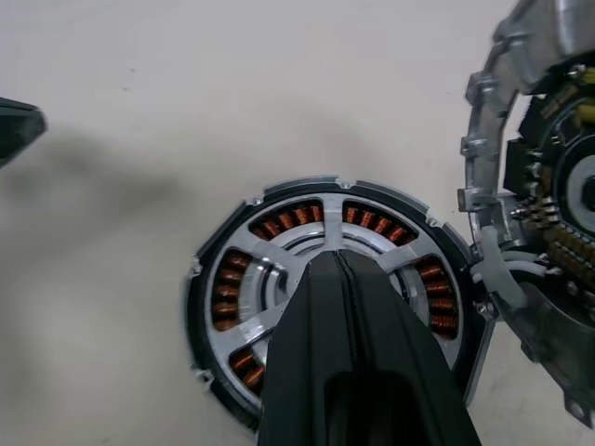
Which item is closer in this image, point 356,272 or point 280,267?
point 356,272

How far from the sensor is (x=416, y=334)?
0.216 ft

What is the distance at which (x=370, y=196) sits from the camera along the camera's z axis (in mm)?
136

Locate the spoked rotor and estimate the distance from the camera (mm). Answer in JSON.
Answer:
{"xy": [279, 280], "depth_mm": 119}

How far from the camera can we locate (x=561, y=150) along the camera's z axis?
81 mm

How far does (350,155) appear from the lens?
0.18m

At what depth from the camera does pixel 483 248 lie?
0.11 m

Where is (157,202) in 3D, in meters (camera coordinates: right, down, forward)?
(-0.061, -0.009, 0.166)

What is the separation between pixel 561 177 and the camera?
0.08 metres

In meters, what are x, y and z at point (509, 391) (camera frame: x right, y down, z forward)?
(0.073, 0.057, 0.122)

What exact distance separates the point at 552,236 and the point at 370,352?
5.8cm

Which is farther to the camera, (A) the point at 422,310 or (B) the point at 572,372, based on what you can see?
(A) the point at 422,310

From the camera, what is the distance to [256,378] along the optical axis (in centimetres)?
10.2

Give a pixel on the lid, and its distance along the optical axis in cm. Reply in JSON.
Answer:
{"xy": [548, 186], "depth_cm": 8.6}

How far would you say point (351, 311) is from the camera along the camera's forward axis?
0.227ft

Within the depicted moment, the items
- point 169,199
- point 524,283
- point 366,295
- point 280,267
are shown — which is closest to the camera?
point 366,295

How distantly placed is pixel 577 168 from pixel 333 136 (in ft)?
0.41

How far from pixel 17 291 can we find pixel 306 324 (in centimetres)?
13.0

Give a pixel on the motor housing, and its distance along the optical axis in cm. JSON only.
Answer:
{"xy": [228, 297], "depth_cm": 11.7}
